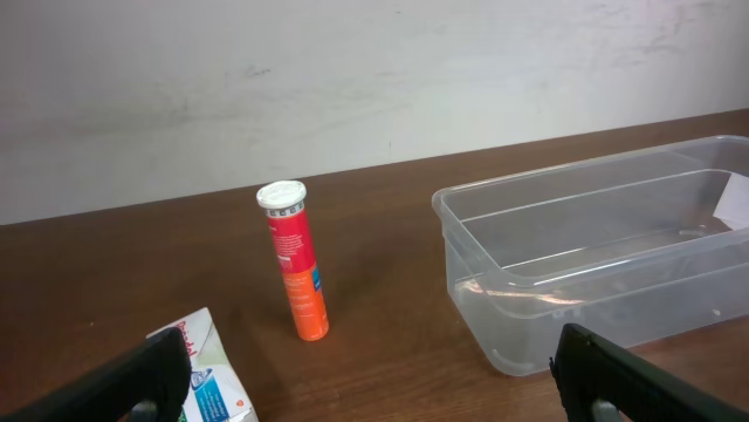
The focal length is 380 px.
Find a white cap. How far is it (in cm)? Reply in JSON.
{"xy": [282, 194], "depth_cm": 26.6}
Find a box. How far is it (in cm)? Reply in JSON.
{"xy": [597, 244], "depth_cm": 39.3}
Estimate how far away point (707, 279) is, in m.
0.26
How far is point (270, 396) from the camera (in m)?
0.28
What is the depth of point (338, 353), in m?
0.31
